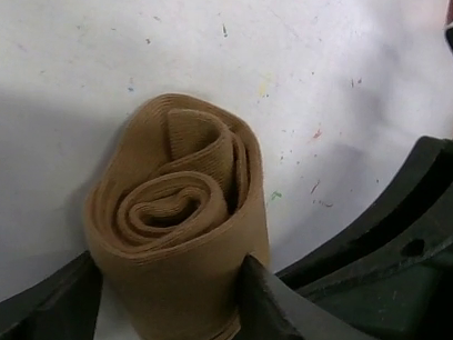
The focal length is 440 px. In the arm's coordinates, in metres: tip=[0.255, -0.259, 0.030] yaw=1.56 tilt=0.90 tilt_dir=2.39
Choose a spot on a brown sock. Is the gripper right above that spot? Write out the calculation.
Brown sock: pixel (173, 212)
Going straight down, the gripper lands at: (168, 262)
Gap right in the image: about -0.002 m
Gap up in the image: about 0.019 m
Image right, in the arm's axes = (cos(yaw), sin(yaw)) = (cos(1.56), sin(1.56)) = (0.011, 1.000)
Image up, in the arm's axes = (-sin(yaw), cos(yaw)) = (-1.000, 0.011)
Move = gap right * image right + gap up * image up = -0.002 * (0.011, 1.000) + 0.019 * (-1.000, 0.011) = (-0.019, -0.002) m
Goal = tip + move = (0.255, -0.259) + (-0.019, -0.002) = (0.236, -0.261) m
Length of the move = sqrt((-0.019)^2 + (-0.002)^2) = 0.019 m
Lined up (within 0.02 m)? 0.019 < 0.02, so yes
